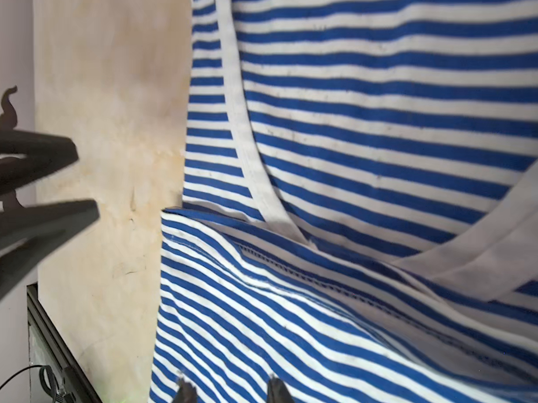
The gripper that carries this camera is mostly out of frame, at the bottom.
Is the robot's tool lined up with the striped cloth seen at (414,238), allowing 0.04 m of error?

nope

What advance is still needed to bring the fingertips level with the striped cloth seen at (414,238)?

4 cm

